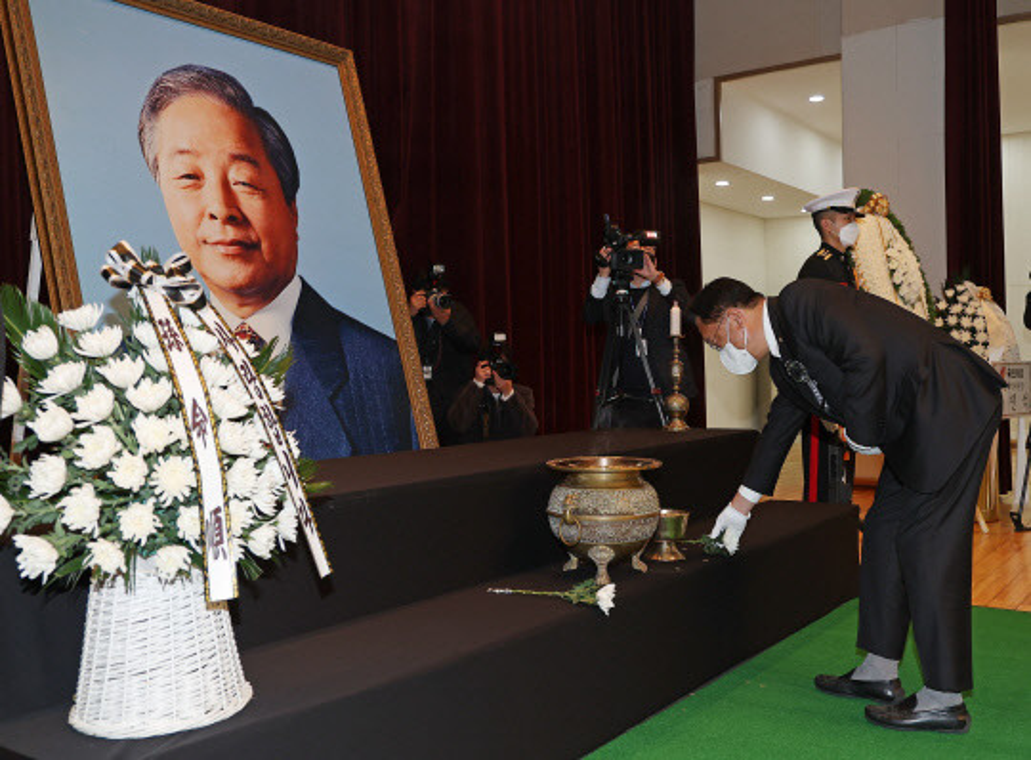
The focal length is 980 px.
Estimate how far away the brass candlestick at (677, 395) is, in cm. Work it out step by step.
Edges: (677, 337), (677, 432)
True size ≈ 35.0 cm
Apparent size = 432 - 337 = 95 px
Distance from the camera = focal length × true size / apparent size = 980 × 35.0 / 95 = 361.1 cm
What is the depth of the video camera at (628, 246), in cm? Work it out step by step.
Edges: (602, 221), (660, 240)
True size ≈ 23.2 cm
Apparent size = √((660 - 602)² + (240 - 221)²) = 61 px
Distance from the camera = focal length × true size / apparent size = 980 × 23.2 / 61 = 372.7 cm
